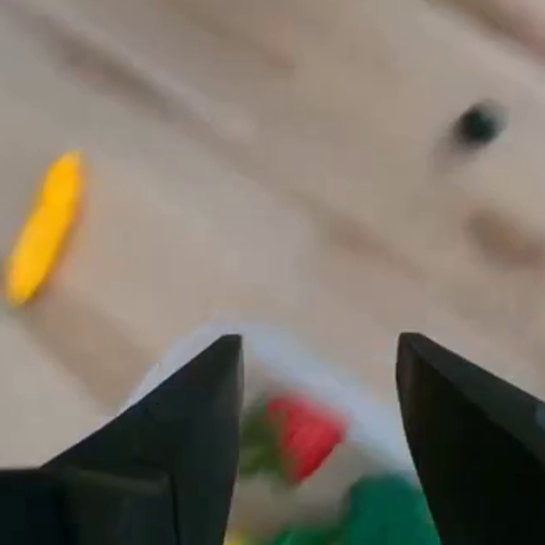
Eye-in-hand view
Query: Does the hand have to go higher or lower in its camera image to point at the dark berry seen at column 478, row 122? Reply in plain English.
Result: Nudge it up.
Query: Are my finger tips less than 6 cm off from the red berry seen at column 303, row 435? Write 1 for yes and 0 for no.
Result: 0
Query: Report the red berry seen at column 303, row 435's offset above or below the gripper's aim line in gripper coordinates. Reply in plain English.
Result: Shift 8.3 cm down.
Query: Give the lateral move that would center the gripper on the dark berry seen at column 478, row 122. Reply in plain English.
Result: About 6.6 cm right.
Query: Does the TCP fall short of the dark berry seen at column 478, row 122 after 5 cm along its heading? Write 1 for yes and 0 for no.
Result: 1
